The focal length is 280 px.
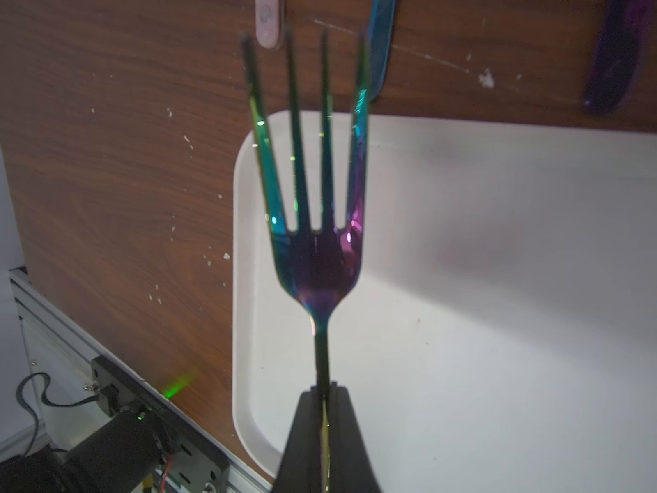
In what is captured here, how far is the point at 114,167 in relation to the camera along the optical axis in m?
0.215

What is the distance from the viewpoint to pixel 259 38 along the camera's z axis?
133 mm

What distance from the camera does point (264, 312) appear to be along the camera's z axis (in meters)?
0.175

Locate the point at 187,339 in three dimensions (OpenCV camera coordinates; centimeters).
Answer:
(-12.0, 7.4, 22.7)

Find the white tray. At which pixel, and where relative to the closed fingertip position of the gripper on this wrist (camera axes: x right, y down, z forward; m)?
(506, 342), offset (0.081, -0.013, 0.028)

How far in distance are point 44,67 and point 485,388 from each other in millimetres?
390

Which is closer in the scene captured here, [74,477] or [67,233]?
[74,477]

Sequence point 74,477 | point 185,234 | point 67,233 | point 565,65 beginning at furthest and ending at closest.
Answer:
1. point 67,233
2. point 74,477
3. point 185,234
4. point 565,65

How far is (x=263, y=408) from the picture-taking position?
19.7 centimetres

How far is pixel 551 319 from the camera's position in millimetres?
114

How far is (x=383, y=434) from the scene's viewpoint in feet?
0.525

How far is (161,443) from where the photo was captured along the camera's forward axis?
265mm

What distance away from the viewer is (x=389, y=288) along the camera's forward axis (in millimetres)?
138

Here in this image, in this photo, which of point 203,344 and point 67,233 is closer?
point 203,344

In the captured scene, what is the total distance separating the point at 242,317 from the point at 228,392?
0.280 ft

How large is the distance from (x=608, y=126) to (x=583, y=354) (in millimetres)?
78

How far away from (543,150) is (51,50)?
34.5 centimetres

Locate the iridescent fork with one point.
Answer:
[316, 256]

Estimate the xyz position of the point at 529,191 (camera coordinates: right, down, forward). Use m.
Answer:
(0.074, -0.019, 0.107)
